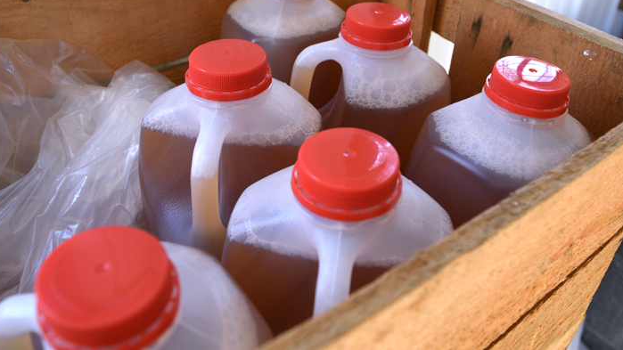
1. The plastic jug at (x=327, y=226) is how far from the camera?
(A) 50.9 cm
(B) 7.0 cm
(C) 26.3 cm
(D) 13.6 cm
(C) 26.3 cm
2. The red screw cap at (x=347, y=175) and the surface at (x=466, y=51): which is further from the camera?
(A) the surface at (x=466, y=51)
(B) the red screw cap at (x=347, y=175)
(A) the surface at (x=466, y=51)
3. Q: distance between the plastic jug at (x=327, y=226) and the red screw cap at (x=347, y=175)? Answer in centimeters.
2.3 cm
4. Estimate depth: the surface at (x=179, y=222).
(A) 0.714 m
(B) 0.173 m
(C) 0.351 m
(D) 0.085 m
(C) 0.351 m
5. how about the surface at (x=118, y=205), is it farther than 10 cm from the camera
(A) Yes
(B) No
(A) Yes
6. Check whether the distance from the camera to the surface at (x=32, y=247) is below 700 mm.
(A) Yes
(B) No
(A) Yes
